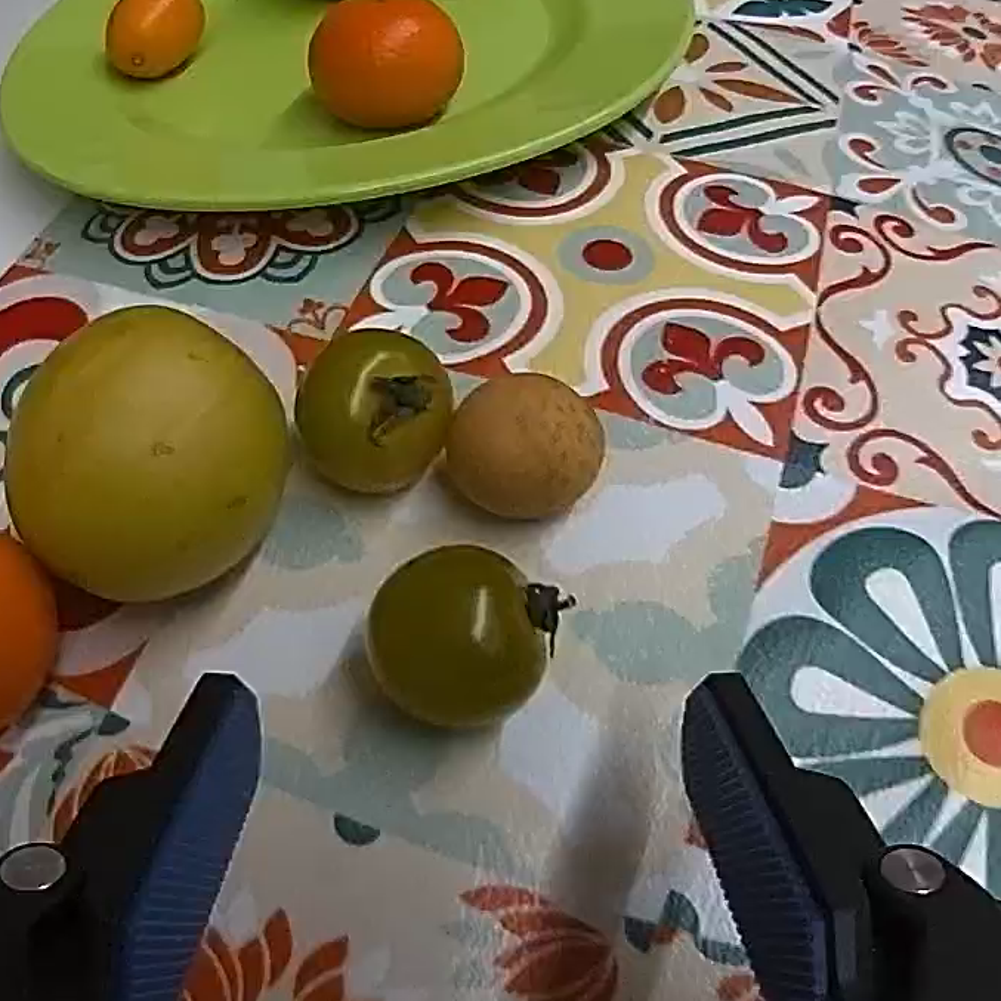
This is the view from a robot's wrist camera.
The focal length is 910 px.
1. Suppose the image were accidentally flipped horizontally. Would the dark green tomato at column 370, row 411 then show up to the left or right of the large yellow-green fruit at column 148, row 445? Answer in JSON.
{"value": "left"}
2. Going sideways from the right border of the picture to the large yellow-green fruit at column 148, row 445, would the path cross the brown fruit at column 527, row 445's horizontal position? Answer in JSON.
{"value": "yes"}
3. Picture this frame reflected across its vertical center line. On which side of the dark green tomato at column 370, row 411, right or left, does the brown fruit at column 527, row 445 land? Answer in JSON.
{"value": "left"}
